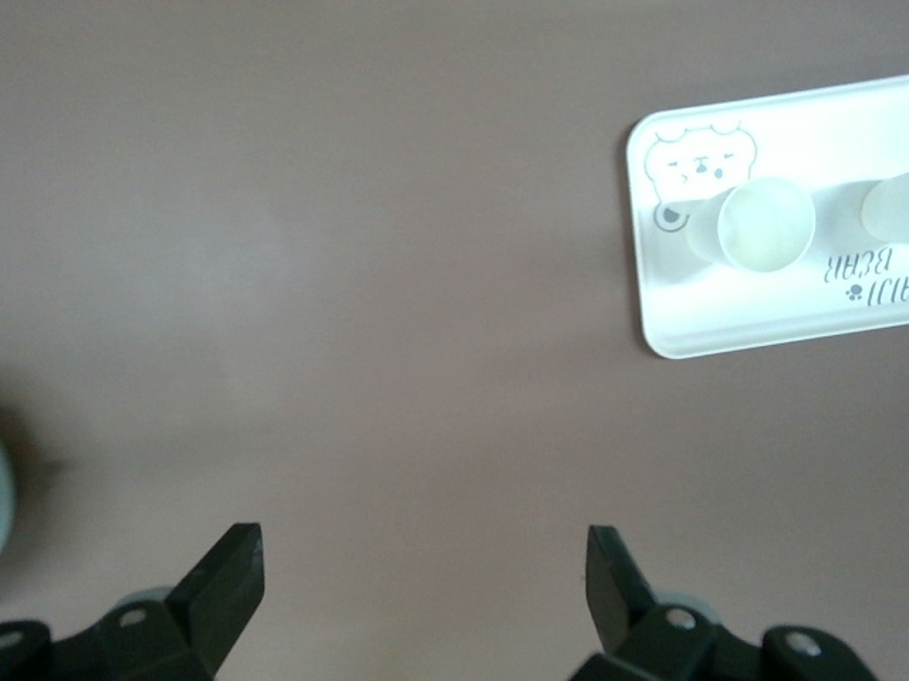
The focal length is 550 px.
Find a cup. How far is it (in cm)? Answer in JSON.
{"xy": [756, 227], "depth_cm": 46.6}
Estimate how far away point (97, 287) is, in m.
0.50
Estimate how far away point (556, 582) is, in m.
0.56
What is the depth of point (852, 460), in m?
0.55
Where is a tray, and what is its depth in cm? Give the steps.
Position in the image: (834, 141)
Edge pixels: (760, 98), (796, 340)
Size in the image = √((796 - 760)² + (340 - 98)²) = 245 px
Physical size ≈ 22.4 cm
Depth = focal length × physical size / size in the image = 550 × 22.4 / 245 = 50.3 cm
